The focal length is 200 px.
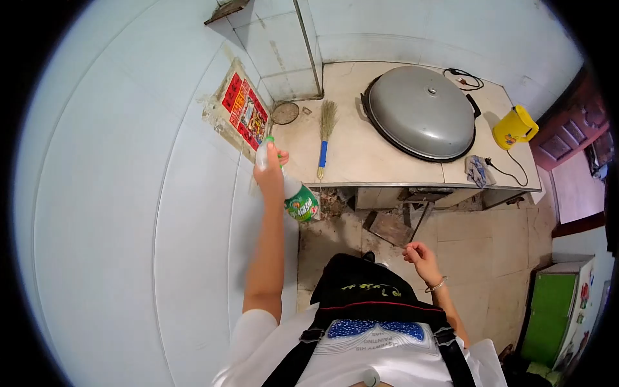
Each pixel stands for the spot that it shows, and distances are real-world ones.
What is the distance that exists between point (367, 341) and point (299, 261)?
126.5cm

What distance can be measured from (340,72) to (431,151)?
2.302 feet

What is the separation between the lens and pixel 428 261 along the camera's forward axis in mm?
400

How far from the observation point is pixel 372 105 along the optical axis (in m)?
0.820

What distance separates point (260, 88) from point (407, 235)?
48.20 inches

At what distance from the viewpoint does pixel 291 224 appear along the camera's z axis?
1506mm

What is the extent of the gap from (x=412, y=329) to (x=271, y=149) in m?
0.395

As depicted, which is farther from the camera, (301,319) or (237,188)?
(237,188)

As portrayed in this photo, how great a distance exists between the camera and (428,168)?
2.385 ft

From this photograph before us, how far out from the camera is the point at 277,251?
38.3 cm

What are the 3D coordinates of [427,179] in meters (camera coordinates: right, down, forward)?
(0.458, -0.108, 0.736)

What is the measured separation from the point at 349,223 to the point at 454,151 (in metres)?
0.924

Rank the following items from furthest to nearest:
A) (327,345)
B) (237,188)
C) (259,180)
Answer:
(237,188)
(259,180)
(327,345)

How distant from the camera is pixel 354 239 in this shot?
1.390m

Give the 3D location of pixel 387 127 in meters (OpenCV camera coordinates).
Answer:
(0.297, -0.334, 0.771)

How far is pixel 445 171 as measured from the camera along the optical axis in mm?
721

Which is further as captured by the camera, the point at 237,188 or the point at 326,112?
the point at 326,112

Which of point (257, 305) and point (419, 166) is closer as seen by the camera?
point (257, 305)

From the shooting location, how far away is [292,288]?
141.6cm

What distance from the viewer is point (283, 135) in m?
0.905

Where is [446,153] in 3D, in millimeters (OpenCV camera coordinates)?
(530, -215, 677)

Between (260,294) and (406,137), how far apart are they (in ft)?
2.431

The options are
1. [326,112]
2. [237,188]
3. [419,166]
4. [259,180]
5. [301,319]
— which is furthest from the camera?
[326,112]
